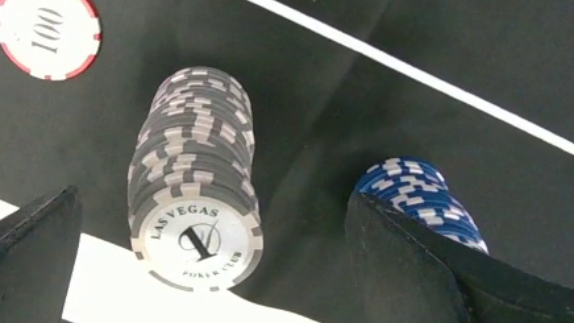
left/right shift for the red-and-white poker chip at (46, 17) (cm; positive means right): -6.3
the red-and-white poker chip at (46, 17) forward separation from the gripper tips along the gripper's axis (cm): 7.5
